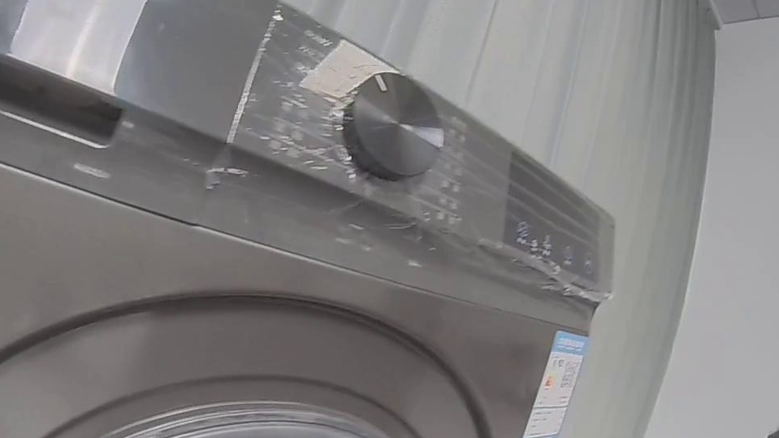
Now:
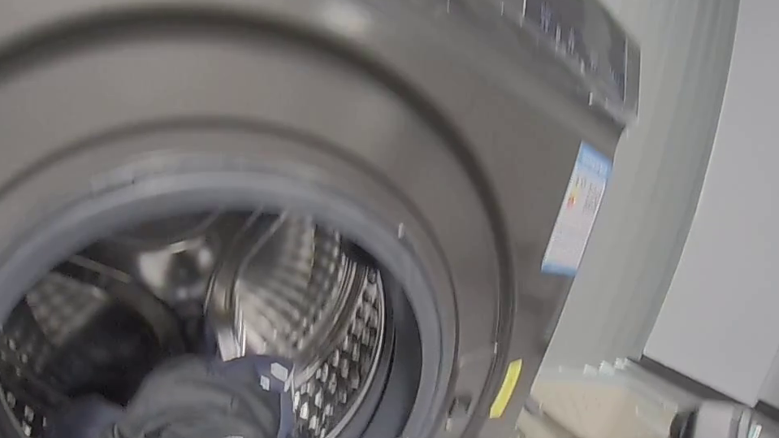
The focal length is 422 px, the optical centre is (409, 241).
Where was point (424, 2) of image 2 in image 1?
[410, 254]
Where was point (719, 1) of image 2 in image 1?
[693, 101]
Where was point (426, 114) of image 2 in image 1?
[413, 346]
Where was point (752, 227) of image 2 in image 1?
[740, 318]
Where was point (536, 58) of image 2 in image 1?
[514, 274]
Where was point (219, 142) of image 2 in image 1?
[230, 398]
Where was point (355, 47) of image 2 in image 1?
[348, 306]
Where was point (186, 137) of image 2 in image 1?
[200, 396]
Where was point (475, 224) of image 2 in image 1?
[459, 423]
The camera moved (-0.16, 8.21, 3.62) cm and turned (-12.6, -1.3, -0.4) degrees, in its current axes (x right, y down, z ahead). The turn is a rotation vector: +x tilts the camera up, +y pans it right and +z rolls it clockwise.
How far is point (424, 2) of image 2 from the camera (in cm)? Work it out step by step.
Same point in image 1: (410, 254)
Lens distortion: too large to triangulate
Estimated depth ≈ 21.0 cm
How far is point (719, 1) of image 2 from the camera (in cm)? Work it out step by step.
Same point in image 1: (693, 101)
Lens distortion: too large to triangulate
Estimated depth ≈ 176.0 cm
